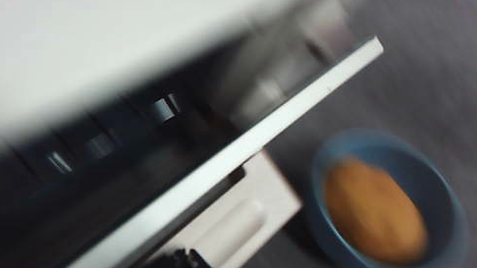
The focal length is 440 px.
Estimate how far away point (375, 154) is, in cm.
36.8
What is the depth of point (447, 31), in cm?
54.7
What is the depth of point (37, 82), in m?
0.13
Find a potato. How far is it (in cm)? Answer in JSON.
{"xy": [372, 213], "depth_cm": 33.9}
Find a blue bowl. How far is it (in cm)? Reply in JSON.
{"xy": [416, 175], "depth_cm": 37.3}
